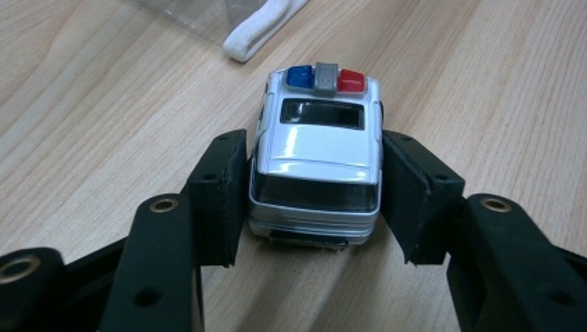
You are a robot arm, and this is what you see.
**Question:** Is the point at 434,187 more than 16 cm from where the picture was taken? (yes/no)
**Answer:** no

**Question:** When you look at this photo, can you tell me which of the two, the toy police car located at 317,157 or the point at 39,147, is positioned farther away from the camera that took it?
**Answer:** the point at 39,147

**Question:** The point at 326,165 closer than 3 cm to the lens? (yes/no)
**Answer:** no

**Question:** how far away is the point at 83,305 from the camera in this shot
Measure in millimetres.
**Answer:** about 62 mm

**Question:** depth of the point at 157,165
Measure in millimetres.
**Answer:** about 113 mm

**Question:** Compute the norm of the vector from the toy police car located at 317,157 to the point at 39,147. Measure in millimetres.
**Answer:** about 111 mm

